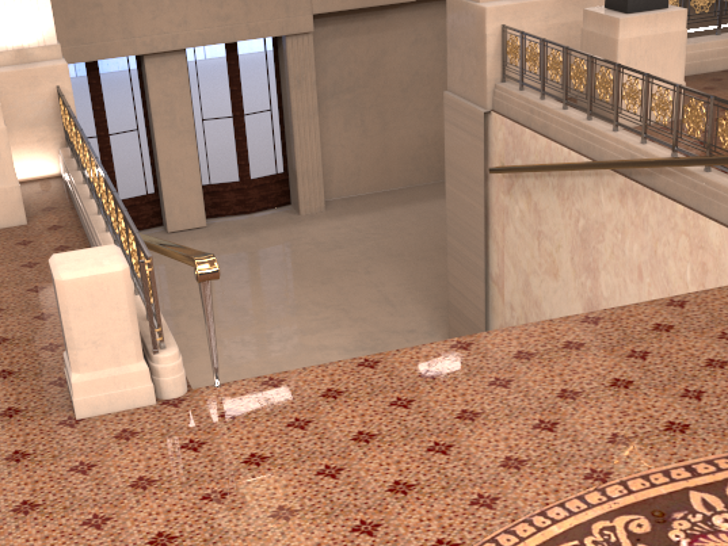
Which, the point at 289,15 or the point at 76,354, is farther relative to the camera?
the point at 289,15

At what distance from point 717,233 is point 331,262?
351 inches

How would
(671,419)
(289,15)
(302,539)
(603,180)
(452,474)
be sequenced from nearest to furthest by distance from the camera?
(302,539) → (452,474) → (671,419) → (603,180) → (289,15)

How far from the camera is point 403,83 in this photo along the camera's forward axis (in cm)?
1961

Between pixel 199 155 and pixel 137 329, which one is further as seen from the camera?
pixel 199 155

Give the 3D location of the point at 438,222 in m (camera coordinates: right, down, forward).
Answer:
(1.11, -0.73, 18.39)

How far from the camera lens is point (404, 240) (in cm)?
1773

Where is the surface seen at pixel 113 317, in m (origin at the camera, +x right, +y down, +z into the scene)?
(-1.32, 0.23, 6.26)

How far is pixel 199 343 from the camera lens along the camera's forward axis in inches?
578

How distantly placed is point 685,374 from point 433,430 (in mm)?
1446

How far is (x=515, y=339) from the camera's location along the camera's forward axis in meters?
7.00

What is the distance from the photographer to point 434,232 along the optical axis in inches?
708

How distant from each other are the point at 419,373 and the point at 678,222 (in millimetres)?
3329

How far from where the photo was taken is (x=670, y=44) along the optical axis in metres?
11.0

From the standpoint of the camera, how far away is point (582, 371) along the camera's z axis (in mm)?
6556

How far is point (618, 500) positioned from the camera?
210 inches

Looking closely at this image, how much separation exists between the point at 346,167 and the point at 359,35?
204cm

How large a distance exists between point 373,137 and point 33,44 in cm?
944

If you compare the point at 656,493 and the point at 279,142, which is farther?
the point at 279,142

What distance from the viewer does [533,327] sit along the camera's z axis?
7.15m

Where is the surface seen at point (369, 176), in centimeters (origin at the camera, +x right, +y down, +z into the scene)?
(8, -154, 1992)

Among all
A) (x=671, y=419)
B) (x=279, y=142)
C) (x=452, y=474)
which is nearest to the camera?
(x=452, y=474)

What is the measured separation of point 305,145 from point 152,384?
12.6 metres
